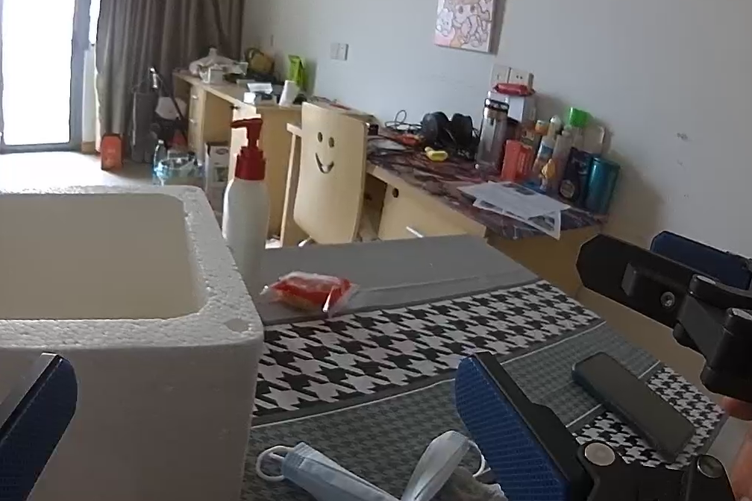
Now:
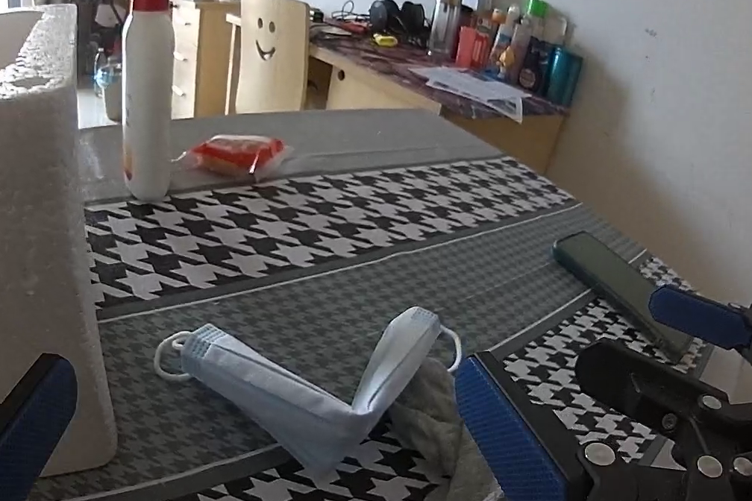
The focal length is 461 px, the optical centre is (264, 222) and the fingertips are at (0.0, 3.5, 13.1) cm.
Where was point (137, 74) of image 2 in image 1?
[238, 232]
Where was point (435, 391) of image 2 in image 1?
[462, 491]
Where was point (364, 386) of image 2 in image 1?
[411, 487]
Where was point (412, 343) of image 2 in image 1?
[448, 457]
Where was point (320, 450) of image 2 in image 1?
out of view
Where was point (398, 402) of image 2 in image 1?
[434, 499]
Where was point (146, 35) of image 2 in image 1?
[246, 201]
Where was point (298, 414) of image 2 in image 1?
out of view
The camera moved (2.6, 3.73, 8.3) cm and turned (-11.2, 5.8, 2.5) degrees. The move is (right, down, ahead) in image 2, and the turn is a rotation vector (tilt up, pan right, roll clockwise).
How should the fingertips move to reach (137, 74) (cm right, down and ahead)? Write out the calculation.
Match in image 1: (238, 232)
Lens distortion: too large to triangulate
Depth by eye ≈ 30.0 cm
Right of the camera ≈ -8.8 cm
Down from the camera ≈ -10.3 cm
Offset = (right, down, depth) − fingertips = (-8.8, -10.3, 30.0) − (0.0, 3.5, 13.1) = (-8.8, -13.8, 16.9) cm
Would closing now pinch that exact spot? no
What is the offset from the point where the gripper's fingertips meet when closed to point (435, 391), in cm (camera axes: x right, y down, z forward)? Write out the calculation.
Match in image 1: (462, 491)
Lens distortion: too large to triangulate
Depth by eye ≈ 20.2 cm
Right of the camera ≈ 8.3 cm
Down from the camera ≈ 8.2 cm
Offset = (right, down, depth) − fingertips = (8.3, 8.2, 20.2) − (0.0, 3.5, 13.1) = (8.3, 4.7, 7.1) cm
Would closing now pinch that exact spot? no
